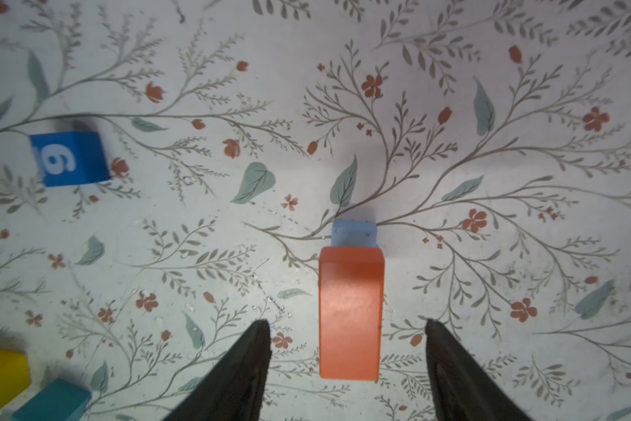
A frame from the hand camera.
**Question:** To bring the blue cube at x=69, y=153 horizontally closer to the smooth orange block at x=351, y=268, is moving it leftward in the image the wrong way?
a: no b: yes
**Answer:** b: yes

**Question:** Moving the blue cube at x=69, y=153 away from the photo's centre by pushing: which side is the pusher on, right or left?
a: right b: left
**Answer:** a: right

